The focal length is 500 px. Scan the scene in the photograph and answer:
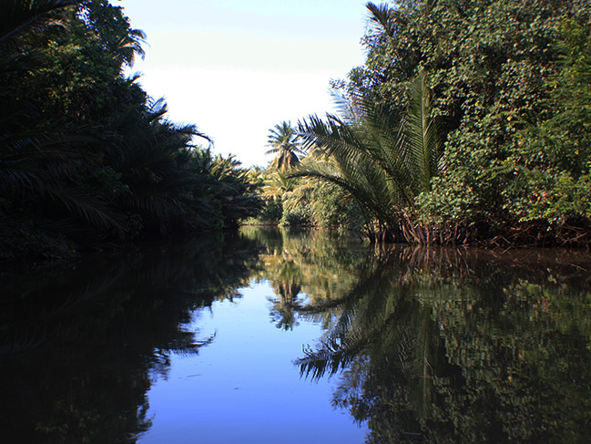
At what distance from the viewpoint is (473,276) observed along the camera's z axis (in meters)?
6.70

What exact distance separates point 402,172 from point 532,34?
4.09m

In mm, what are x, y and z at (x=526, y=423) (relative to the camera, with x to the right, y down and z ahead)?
(928, 808, 2016)

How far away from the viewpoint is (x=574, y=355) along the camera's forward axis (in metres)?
3.00

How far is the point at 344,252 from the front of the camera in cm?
1196

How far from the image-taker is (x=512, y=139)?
36.7 ft

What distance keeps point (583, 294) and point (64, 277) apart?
20.1ft

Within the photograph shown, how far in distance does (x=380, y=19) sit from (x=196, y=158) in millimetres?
15346

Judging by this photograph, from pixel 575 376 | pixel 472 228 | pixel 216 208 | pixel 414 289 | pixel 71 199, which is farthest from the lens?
pixel 216 208

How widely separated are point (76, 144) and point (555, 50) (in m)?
9.89

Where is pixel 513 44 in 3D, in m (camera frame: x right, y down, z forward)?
(4.77, -3.89, 11.00)

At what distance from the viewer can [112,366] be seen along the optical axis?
107 inches

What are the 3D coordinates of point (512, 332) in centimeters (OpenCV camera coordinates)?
(153, 78, 355)

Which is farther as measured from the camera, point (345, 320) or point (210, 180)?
point (210, 180)

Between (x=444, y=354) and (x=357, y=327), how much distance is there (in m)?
0.84

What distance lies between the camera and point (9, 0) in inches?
231

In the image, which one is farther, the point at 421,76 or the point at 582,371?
the point at 421,76

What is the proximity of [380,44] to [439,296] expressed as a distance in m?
10.7

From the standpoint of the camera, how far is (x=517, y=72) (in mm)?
10819

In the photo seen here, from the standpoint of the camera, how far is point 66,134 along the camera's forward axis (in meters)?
8.52

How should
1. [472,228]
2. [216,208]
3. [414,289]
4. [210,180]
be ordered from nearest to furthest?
[414,289] < [472,228] < [210,180] < [216,208]

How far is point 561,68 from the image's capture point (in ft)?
32.6
